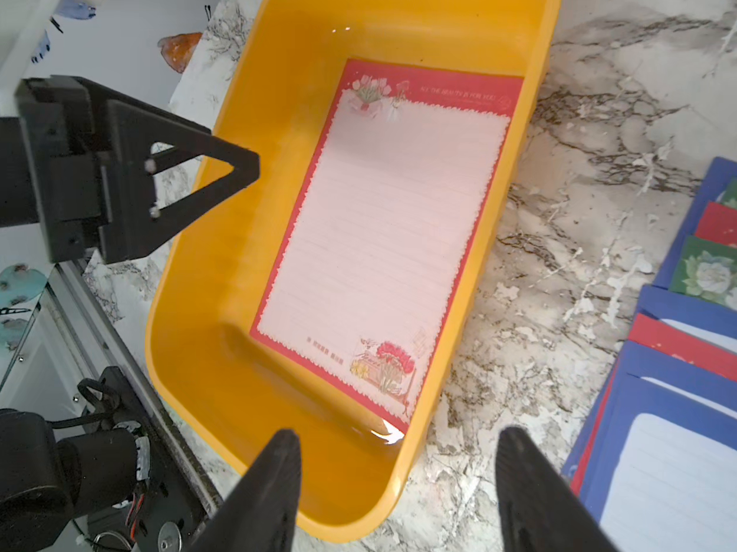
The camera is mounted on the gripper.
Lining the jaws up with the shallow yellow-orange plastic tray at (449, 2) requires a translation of 4.4 cm right and 9.7 cm up.
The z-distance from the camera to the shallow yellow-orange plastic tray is 29.9 cm.
